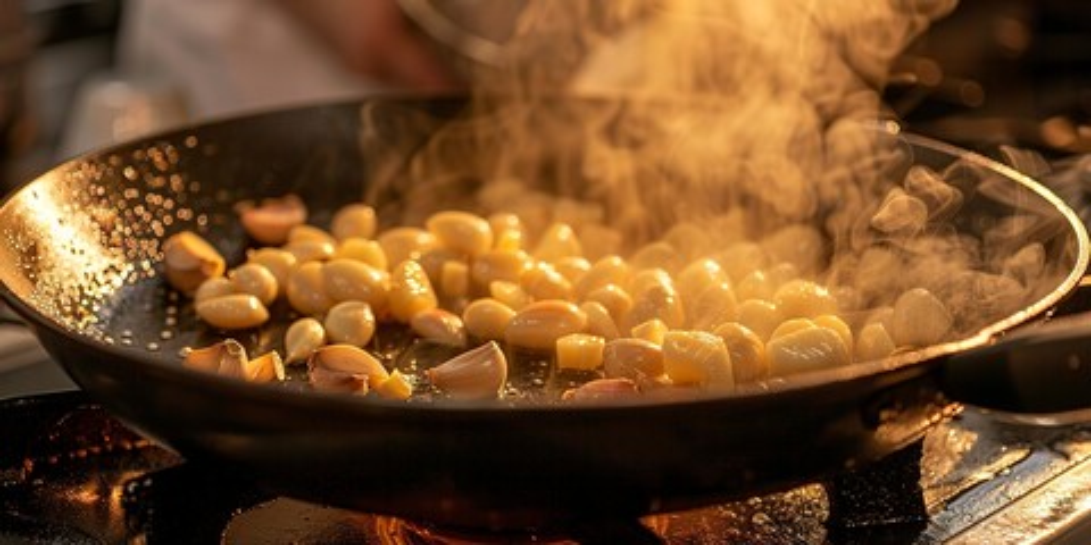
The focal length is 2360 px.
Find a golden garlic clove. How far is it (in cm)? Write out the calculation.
Position in the image: (348, 362)
Opposite edges: (312, 353), (389, 373)
Apparent size = √((389 − 312)² + (373 − 353)²) = 80 px
Actual size ≈ 2.6 cm
Depth = focal length × actual size ÷ apparent size = 2360 × 2.6 ÷ 80 = 76.7 cm
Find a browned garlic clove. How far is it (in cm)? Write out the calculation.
Position in the image: (473, 373)
Opposite edges: (432, 382), (505, 364)
Apparent size = √((505 − 432)² + (382 − 364)²) = 75 px
Actual size ≈ 2.5 cm
Depth = focal length × actual size ÷ apparent size = 2360 × 2.5 ÷ 75 = 78.7 cm
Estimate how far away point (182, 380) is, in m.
0.662
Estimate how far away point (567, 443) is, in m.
0.654
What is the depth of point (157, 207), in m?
0.932
